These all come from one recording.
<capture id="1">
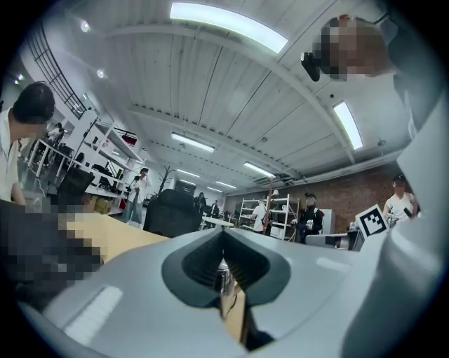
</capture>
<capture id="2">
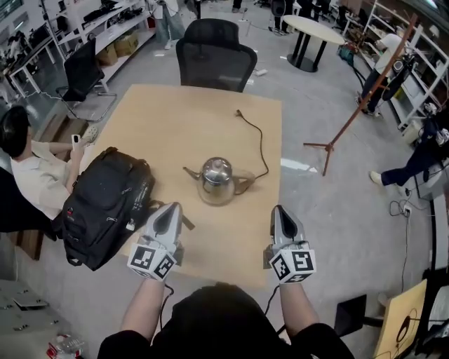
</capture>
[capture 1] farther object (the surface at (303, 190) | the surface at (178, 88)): the surface at (303, 190)
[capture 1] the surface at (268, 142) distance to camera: 2.27 m
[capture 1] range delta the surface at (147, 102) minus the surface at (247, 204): -3.15 m
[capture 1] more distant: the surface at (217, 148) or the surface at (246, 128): the surface at (217, 148)
